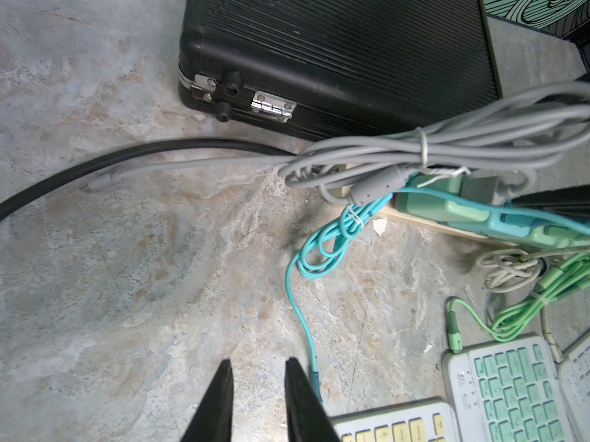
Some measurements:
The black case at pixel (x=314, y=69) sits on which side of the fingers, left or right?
The black case at pixel (x=314, y=69)? right.
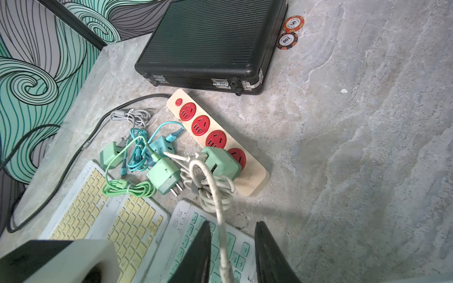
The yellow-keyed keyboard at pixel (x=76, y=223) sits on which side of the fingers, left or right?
The yellow-keyed keyboard at pixel (x=76, y=223)? left.
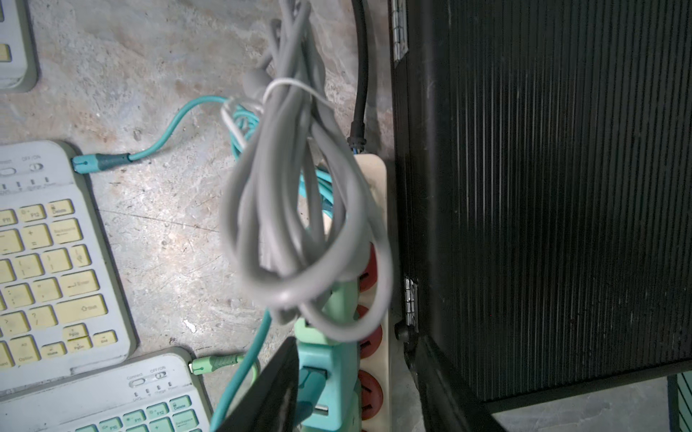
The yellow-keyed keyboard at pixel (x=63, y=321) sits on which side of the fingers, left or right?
The yellow-keyed keyboard at pixel (x=63, y=321)? left.
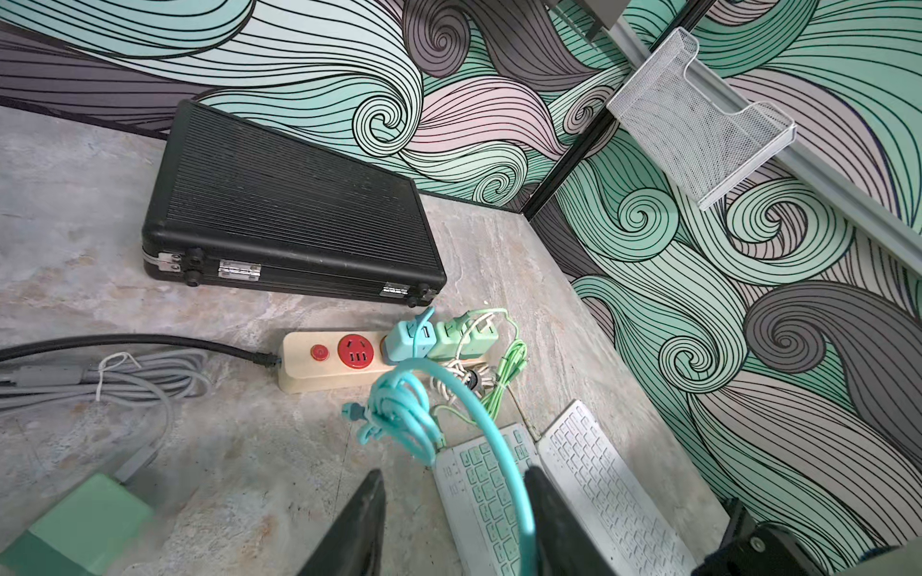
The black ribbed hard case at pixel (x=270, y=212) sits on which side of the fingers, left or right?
The black ribbed hard case at pixel (x=270, y=212)? left.
